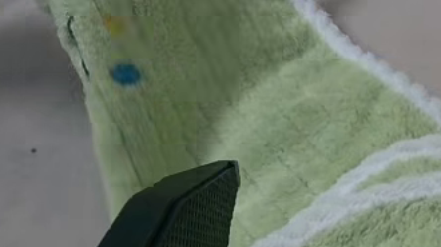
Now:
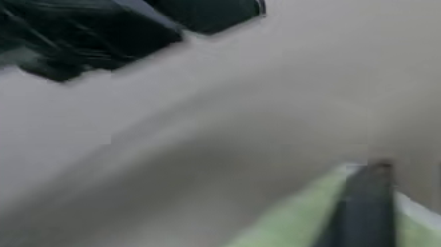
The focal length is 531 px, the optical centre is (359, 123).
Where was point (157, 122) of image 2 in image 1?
hidden
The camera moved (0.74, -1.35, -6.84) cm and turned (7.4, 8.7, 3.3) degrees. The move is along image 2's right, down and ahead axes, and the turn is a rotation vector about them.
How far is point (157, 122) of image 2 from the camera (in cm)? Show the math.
Match in image 1: hidden, so can't triangulate
Depth by eye ≈ 34.0 cm
